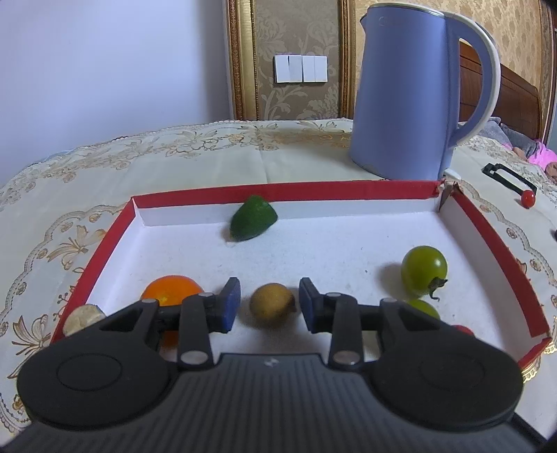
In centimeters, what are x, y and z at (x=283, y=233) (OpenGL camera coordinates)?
(0.9, -1.0, -21.8)

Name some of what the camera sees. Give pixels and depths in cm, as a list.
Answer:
- orange (172, 289): 13.4 cm
- green wedge (252, 223): 20.4 cm
- small yellow fruit (272, 305): 14.2 cm
- red tray (115, 229): 18.8 cm

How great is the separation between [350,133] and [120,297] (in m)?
0.437

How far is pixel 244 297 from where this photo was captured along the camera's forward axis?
169 millimetres

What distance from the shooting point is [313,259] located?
194 mm

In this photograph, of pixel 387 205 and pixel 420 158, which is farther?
pixel 420 158

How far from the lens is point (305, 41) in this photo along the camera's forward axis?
2.130ft

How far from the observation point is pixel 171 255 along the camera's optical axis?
0.203 meters

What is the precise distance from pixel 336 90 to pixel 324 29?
0.217 m

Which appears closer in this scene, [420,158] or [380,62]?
[380,62]

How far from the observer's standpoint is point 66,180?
1.143 feet

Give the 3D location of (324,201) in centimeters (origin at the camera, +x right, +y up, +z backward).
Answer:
(4.7, 1.7, -22.6)

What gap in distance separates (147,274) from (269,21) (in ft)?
2.453

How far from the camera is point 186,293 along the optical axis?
0.135 metres

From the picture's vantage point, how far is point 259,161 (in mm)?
345

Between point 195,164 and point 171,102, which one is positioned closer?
point 195,164

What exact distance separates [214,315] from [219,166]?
268 mm

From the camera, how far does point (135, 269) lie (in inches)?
7.50
